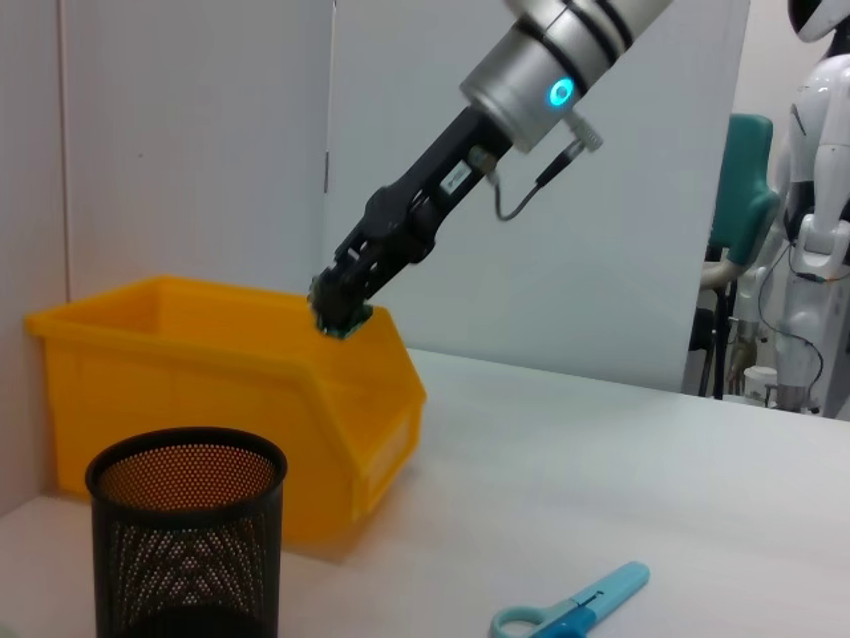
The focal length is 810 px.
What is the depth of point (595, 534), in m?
0.526
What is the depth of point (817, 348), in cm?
176.4
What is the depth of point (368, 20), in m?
0.826
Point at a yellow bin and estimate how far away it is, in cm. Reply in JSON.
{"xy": [161, 352], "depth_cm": 46.7}
